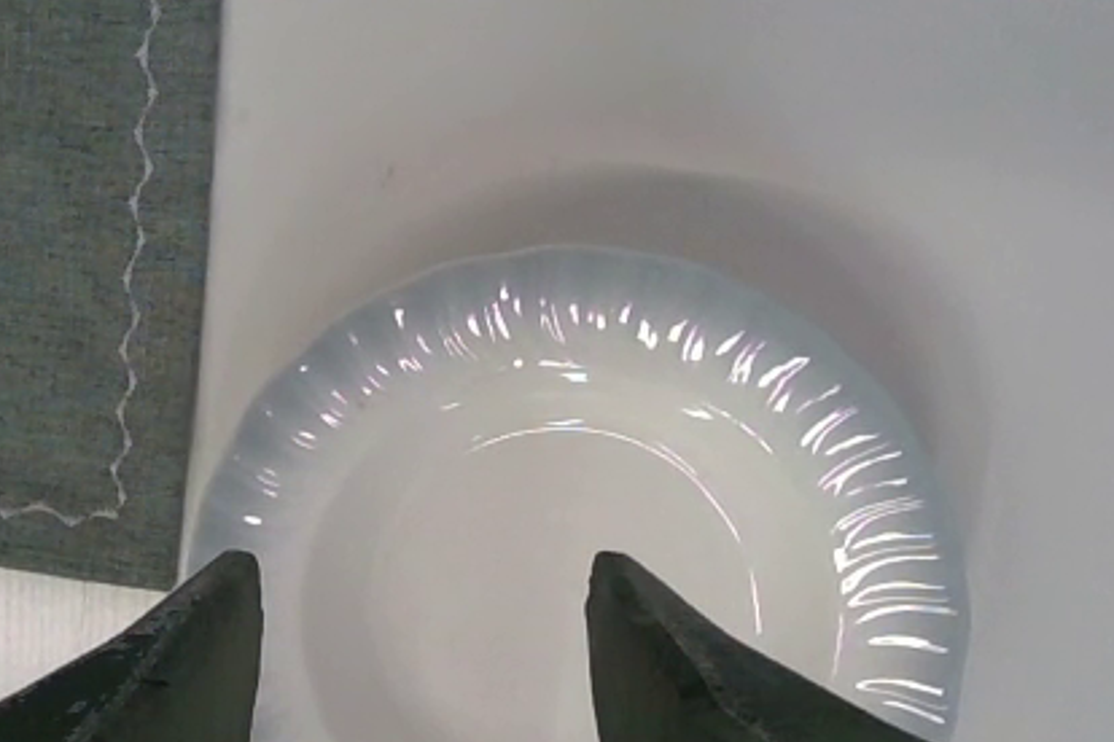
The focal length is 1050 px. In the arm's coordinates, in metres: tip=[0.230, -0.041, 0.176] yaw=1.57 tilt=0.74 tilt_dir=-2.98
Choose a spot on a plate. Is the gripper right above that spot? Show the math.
Plate: at (528, 412)
Spot straight below the gripper: (497, 426)
Error right in the picture ≈ 0.008 m
Error up in the picture ≈ 0.004 m
Picture right, in the arm's axes = (cos(yaw), sin(yaw)) = (cos(1.57), sin(1.57)) = (0.001, 1.000)
Picture up, in the arm's axes = (-sin(yaw), cos(yaw)) = (-1.000, 0.001)
Move = error right * picture right + error up * picture up = 0.008 * (0.001, 1.000) + 0.004 * (-1.000, 0.001) = (-0.004, 0.008) m
New position = tip + move = (0.230, -0.041) + (-0.004, 0.008) = (0.226, -0.033) m
Length of the move = sqrt((-0.004)^2 + 0.008^2) = 0.009 m
Lined up (within 0.02 m)? 0.009 < 0.02, so yes
